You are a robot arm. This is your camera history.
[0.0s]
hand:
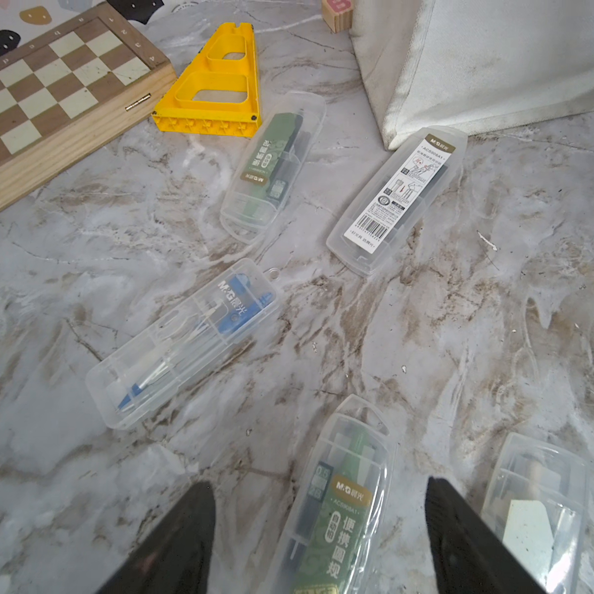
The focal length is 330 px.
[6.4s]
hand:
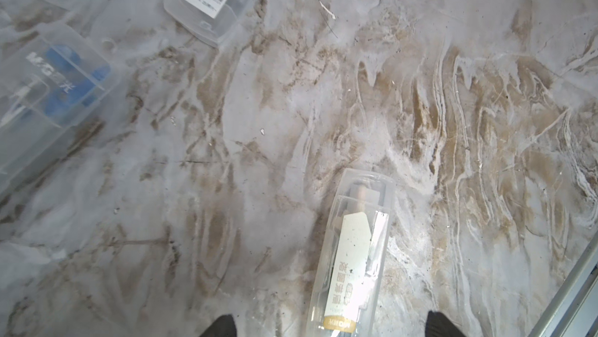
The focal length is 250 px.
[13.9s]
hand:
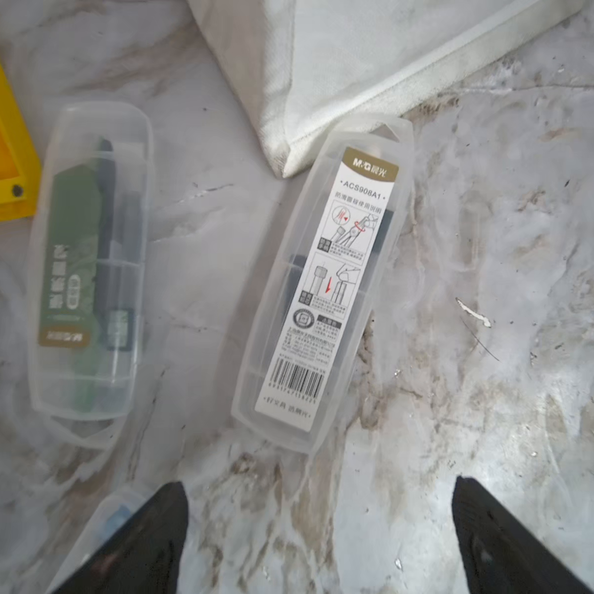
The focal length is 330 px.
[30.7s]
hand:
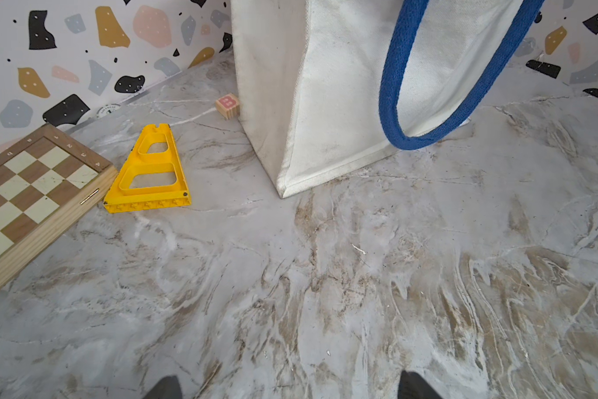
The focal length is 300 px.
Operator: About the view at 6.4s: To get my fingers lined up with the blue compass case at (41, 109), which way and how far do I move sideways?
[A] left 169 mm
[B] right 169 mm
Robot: A
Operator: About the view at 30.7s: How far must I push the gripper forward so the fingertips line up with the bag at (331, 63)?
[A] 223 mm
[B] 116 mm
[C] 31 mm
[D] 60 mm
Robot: A
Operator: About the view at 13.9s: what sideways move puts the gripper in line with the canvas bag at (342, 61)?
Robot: Right 7 mm
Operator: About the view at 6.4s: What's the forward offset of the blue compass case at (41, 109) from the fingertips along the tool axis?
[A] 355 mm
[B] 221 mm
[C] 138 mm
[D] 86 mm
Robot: D
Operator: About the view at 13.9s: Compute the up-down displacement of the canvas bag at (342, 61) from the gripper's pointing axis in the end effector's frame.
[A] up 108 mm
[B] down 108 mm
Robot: A
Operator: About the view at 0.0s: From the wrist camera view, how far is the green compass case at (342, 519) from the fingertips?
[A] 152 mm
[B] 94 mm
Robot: B
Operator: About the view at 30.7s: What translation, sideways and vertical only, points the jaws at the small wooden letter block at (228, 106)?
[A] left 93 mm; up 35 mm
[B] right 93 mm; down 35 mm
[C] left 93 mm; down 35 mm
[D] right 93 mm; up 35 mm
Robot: A
